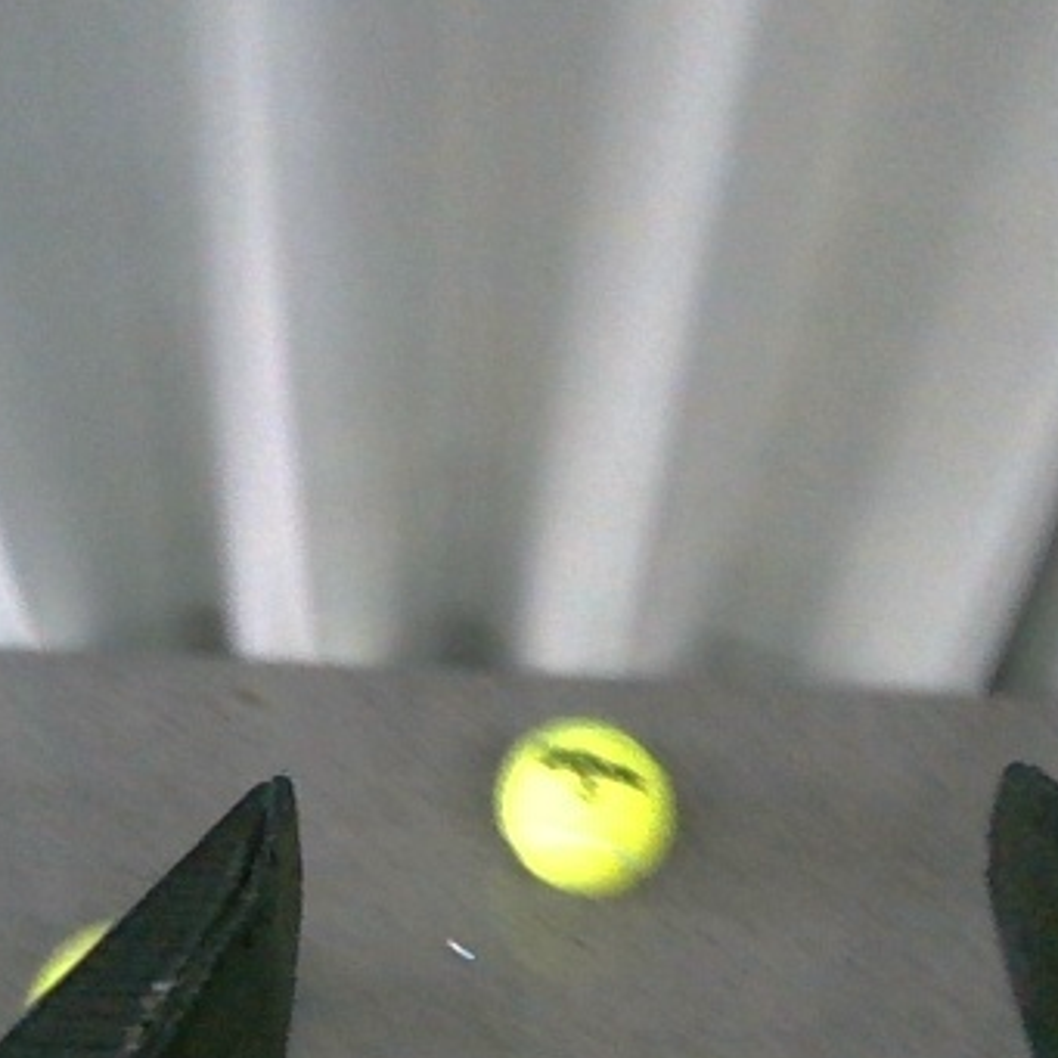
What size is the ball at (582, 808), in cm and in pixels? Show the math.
True size ≈ 7.9 cm
Opposite edges: (497, 808), (674, 808)
Size in the image = 674 − 497 = 177 px
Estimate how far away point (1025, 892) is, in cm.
9.6
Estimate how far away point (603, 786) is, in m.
0.51
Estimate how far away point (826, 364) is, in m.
0.53
